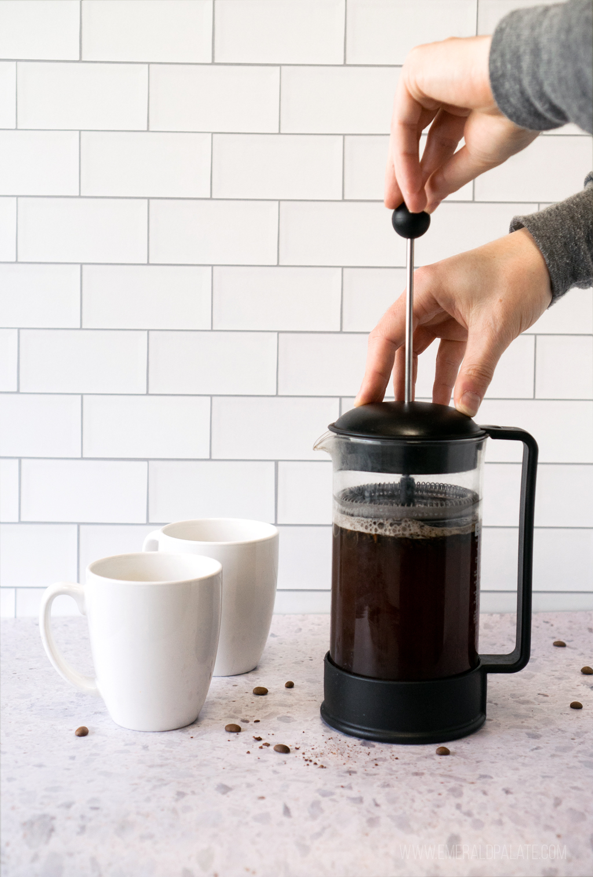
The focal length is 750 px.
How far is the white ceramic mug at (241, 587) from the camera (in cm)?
80.2
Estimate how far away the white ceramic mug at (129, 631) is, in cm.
66.5
